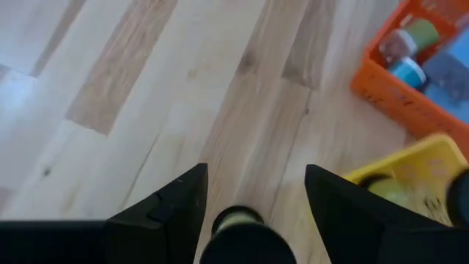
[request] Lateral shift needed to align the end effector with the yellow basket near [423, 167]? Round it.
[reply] Right by 13 cm
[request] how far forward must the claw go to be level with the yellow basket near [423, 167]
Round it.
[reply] 7 cm
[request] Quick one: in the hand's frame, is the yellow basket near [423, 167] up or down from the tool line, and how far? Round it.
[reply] Down by 3 cm
